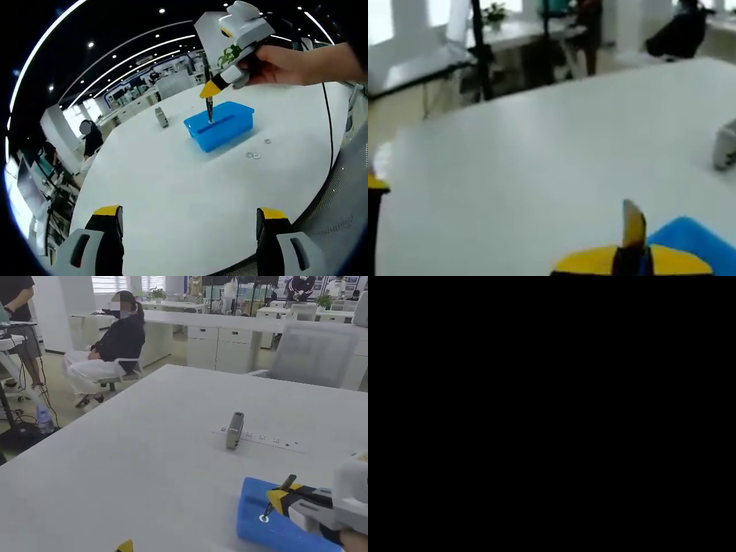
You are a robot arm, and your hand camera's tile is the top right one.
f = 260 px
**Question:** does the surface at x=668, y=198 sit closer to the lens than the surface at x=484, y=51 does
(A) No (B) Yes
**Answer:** B

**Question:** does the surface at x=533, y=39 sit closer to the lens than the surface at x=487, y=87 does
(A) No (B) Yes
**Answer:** A

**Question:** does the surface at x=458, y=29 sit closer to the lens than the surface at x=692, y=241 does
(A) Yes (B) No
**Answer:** B

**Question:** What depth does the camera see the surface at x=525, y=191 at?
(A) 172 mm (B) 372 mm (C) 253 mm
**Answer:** B

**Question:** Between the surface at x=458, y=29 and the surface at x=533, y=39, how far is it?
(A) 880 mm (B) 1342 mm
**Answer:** B

